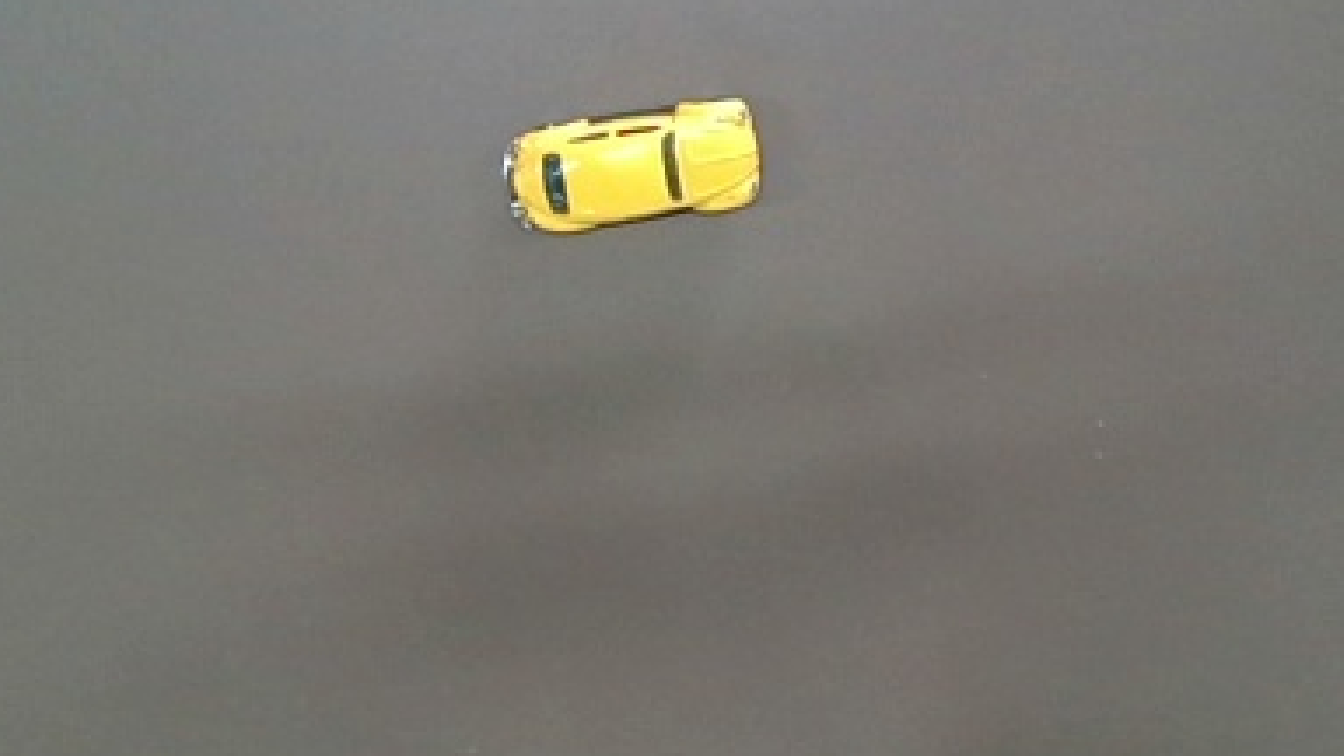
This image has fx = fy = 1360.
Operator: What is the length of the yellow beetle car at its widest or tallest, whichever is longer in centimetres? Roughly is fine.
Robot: Looks like 11 centimeters.
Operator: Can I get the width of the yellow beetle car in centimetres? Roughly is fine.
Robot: Somewhere near 4 centimeters.
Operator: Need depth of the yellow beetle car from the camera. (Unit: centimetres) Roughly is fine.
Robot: Roughly 57 centimeters.
